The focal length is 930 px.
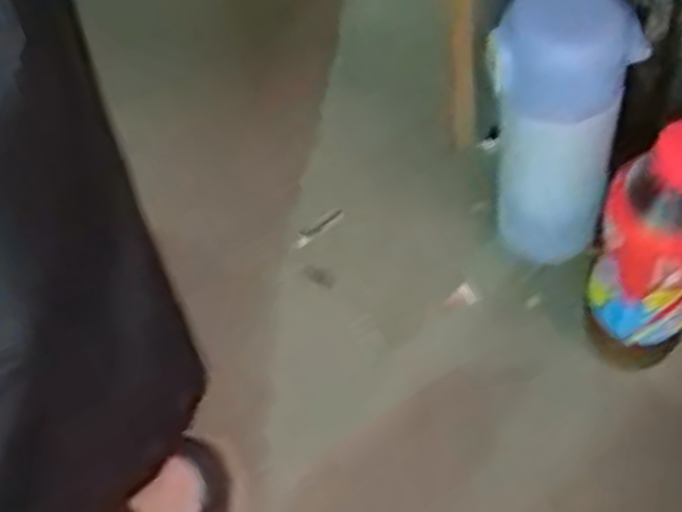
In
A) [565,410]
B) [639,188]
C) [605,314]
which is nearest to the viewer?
[639,188]

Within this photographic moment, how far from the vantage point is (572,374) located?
24.33 inches

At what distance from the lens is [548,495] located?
61.6cm

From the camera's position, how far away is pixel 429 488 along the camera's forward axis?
0.64m

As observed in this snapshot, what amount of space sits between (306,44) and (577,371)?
13.21 inches

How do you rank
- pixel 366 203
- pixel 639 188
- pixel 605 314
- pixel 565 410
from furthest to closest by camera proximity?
pixel 366 203 → pixel 565 410 → pixel 605 314 → pixel 639 188

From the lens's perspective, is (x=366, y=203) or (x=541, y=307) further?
(x=366, y=203)

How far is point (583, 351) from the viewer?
2.020 ft

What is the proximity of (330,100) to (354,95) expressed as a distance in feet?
0.06

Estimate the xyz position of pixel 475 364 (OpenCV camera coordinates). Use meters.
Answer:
(0.094, 0.074, 0.640)

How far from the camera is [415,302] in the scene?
2.150 ft

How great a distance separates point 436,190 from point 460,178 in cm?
2.0

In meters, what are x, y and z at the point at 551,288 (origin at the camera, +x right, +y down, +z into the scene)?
(0.143, 0.023, 0.622)

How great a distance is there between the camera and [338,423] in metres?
0.66

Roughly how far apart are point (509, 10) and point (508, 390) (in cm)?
27.1

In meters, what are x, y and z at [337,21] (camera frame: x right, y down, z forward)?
(-0.002, -0.192, 0.757)

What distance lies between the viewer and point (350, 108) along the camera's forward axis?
72.3 cm

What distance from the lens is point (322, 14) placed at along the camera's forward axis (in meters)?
0.75

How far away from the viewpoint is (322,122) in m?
0.72

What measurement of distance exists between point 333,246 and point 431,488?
18.2 centimetres

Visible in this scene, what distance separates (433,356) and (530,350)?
6.7 cm

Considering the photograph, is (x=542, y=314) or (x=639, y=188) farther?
(x=542, y=314)

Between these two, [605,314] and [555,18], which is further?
[605,314]
